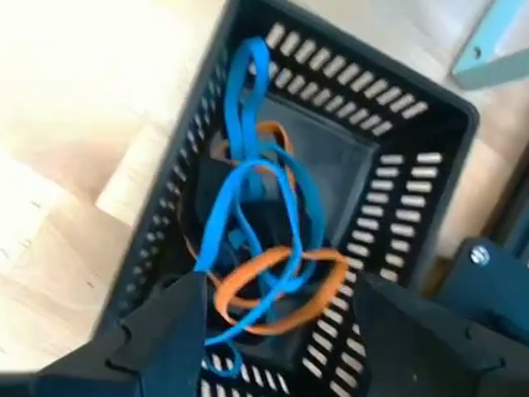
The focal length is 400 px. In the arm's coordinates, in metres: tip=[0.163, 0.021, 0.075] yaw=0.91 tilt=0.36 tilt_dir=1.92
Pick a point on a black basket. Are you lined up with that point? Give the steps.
Black basket: pixel (398, 137)
Going straight down, the gripper lands at: (253, 264)
Error right in the image ≈ 0.080 m
Error up in the image ≈ 0.056 m
Image right, in the arm's axes = (cos(yaw), sin(yaw)) = (cos(0.91), sin(0.91)) = (0.614, 0.790)
Image up, in the arm's axes = (-sin(yaw), cos(yaw)) = (-0.790, 0.614)
Move = error right × image right + error up × image up = 0.080 × (0.614, 0.790) + 0.056 × (-0.790, 0.614) = (0.005, 0.098) m
Goal = tip + move = (0.163, 0.021) + (0.005, 0.098) = (0.168, 0.119) m
Distance to move = √(0.005² + 0.098²) = 0.098 m
Lined up (within 0.02 m)? 0.098 ≥ 0.02, so no
